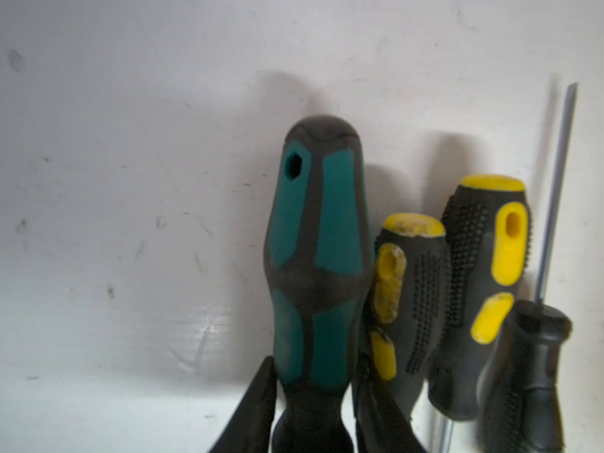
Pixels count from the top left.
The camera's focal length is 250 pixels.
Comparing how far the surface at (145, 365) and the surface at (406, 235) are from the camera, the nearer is the surface at (406, 235).
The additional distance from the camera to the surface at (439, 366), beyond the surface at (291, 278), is 2.8 cm.
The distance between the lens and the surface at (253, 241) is 9.2 cm.
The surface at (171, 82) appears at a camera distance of 8.2 cm.
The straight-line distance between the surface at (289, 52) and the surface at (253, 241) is 6.0 cm.
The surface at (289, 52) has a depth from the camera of 8.2 cm.
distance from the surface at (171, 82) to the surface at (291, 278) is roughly 7.0 cm
